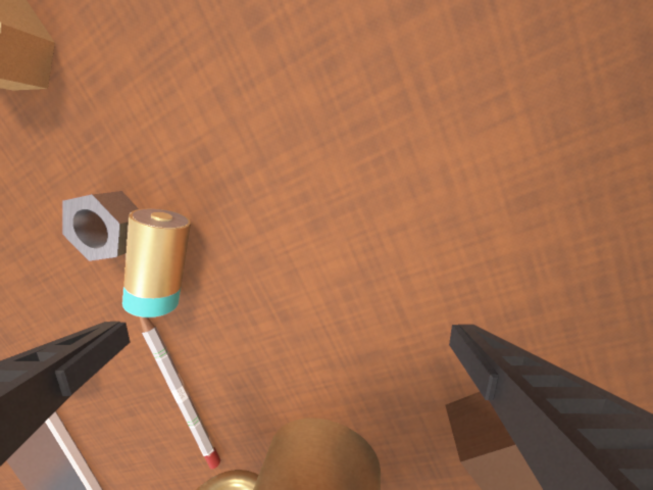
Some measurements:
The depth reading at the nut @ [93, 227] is 152 mm.
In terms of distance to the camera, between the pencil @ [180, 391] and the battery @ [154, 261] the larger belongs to the pencil.
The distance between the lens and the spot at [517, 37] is 102 mm.
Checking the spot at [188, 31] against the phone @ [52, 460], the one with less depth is the spot at [188, 31].
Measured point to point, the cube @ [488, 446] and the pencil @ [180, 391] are 175 mm apart.
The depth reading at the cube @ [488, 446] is 122 mm.
